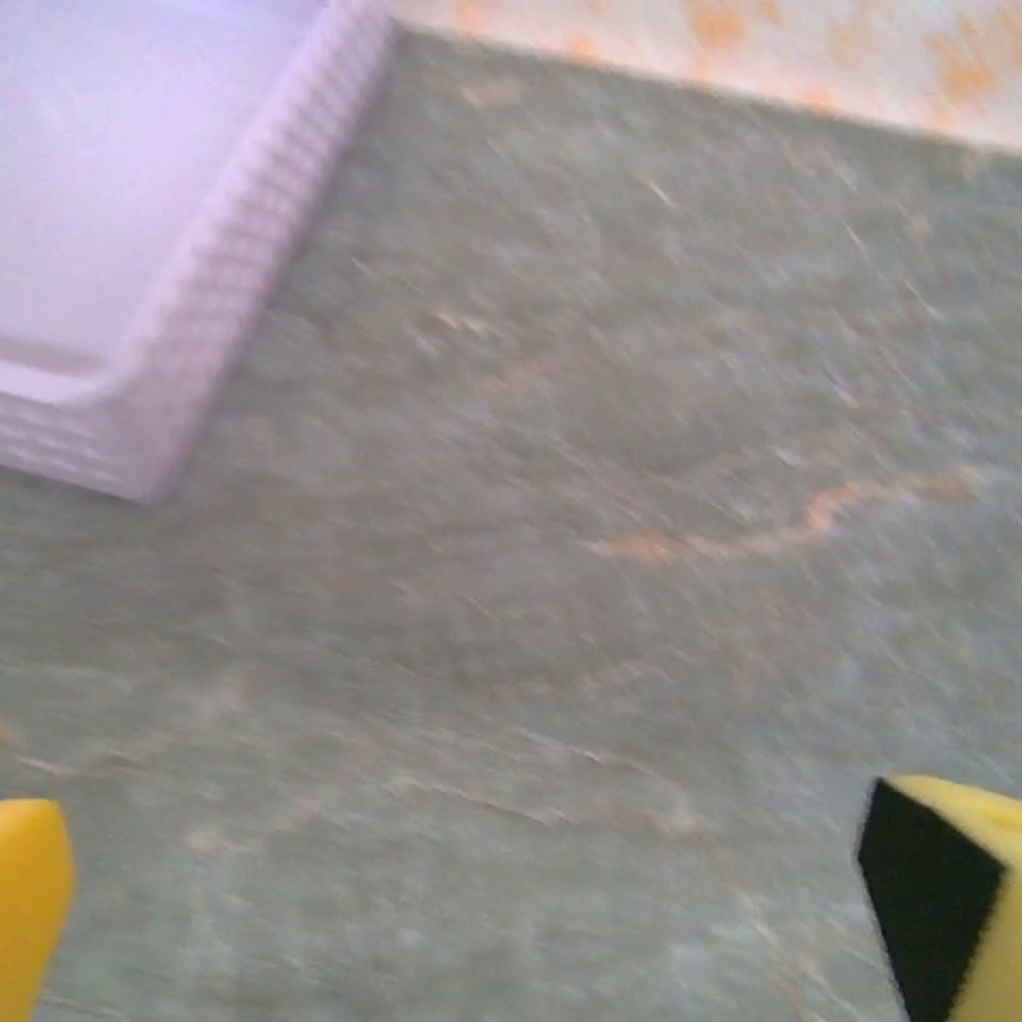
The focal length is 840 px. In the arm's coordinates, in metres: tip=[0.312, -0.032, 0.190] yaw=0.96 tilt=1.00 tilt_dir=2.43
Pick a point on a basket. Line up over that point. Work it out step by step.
Basket: at (207, 320)
Spot straight below the gripper: (387, 941)
Gap right in the picture: about -0.075 m
Gap up in the picture: about 0.200 m
Picture right, in the arm's axes = (cos(yaw), sin(yaw)) = (cos(0.96), sin(0.96)) = (0.574, 0.819)
Picture up, in the arm's axes = (-sin(yaw), cos(yaw)) = (-0.819, 0.574)
Move = gap right * picture right + gap up * picture up = -0.075 * (0.574, 0.819) + 0.200 * (-0.819, 0.574) = (-0.207, 0.053) m
Goal = tip + move = (0.312, -0.032) + (-0.207, 0.053) = (0.105, 0.021) m
Length of the move = sqrt((-0.207)^2 + 0.053^2) = 0.214 m
Lined up before the move (within 0.02 m)? 0.214 >= 0.02, so no
